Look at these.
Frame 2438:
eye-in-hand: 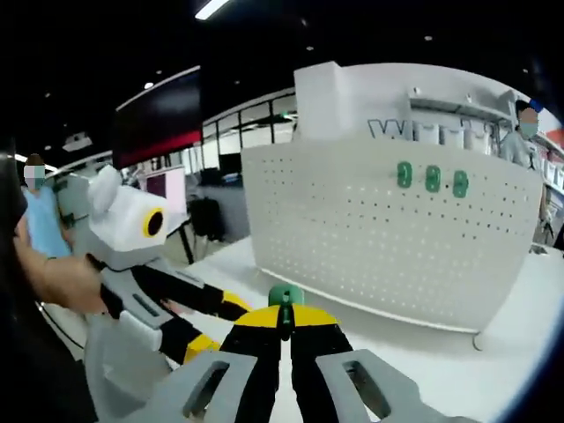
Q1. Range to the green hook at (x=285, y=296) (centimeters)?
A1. about 12.2 cm

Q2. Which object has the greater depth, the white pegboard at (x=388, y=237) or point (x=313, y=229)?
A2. point (x=313, y=229)

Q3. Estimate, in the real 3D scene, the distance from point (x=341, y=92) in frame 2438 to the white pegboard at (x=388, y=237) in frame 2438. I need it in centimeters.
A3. about 271.5 cm

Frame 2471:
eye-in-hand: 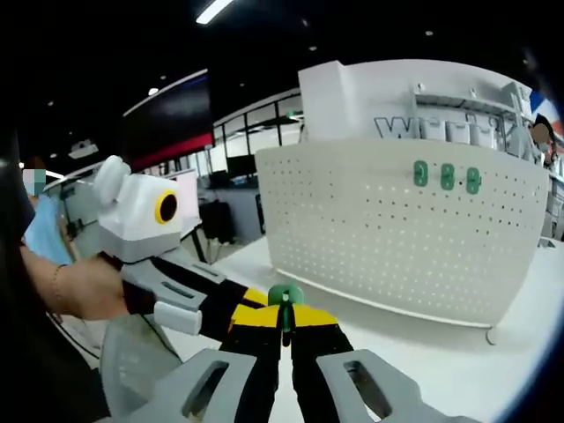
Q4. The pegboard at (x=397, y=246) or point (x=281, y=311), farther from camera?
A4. the pegboard at (x=397, y=246)

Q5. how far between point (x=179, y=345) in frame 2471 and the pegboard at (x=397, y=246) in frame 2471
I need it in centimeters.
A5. about 51.9 cm

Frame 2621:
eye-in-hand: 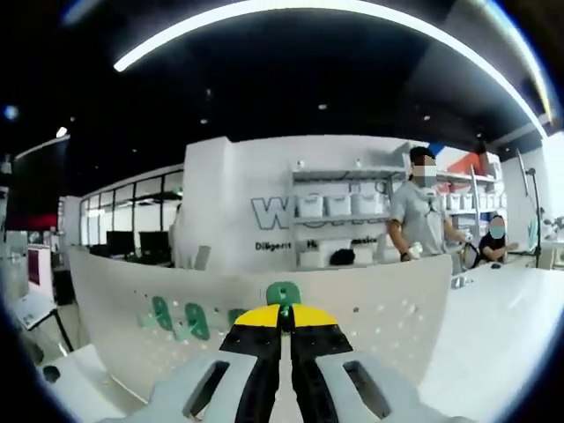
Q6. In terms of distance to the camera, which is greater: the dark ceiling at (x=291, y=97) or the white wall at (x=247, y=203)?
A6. the white wall

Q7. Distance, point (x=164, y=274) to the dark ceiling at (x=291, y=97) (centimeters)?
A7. about 229.1 cm

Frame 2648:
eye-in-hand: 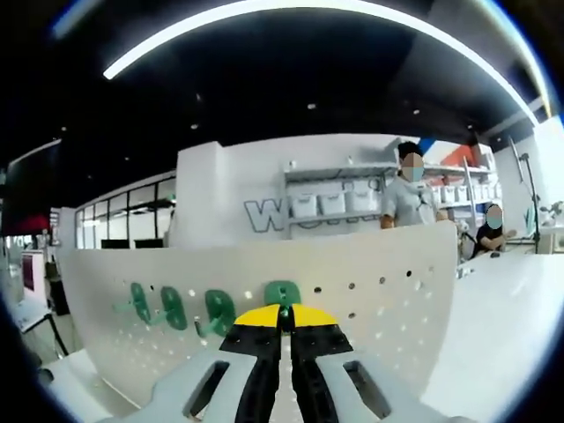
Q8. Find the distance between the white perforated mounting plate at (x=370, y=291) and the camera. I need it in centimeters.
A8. about 12.8 cm

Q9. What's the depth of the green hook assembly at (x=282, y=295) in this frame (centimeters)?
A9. about 12.7 cm

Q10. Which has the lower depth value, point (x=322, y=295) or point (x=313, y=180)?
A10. point (x=322, y=295)

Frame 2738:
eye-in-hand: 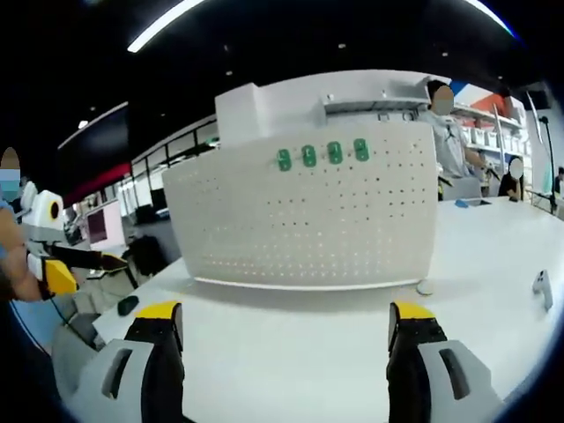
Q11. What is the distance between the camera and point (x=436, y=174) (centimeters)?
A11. about 28.7 cm

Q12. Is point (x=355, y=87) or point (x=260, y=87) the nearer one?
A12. point (x=355, y=87)

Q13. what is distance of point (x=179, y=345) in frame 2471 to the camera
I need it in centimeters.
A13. about 30.3 cm

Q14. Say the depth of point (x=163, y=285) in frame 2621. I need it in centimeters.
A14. about 16.5 cm

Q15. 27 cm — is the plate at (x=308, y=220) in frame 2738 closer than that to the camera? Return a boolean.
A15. false

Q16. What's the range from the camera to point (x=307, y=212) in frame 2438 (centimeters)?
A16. about 40.5 cm

